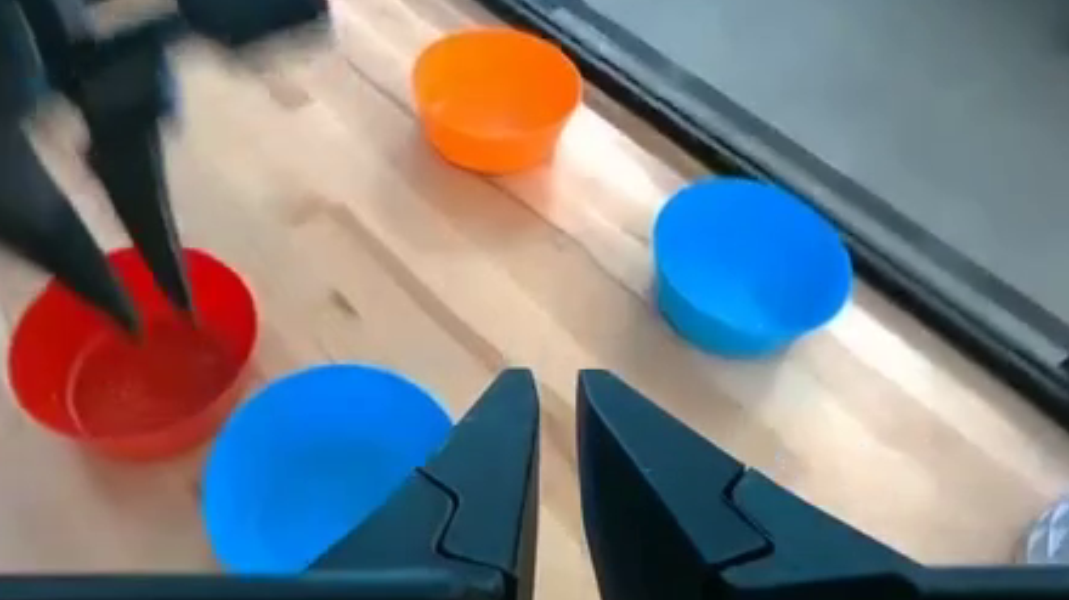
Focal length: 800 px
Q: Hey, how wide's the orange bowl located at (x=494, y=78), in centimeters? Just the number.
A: 11.4
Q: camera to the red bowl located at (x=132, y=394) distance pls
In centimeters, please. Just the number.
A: 42.3
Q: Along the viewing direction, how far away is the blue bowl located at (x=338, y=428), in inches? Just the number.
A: 15.4
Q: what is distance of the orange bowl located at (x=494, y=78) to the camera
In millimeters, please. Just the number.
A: 595
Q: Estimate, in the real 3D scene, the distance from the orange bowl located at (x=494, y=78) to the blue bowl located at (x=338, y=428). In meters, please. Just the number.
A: 0.312
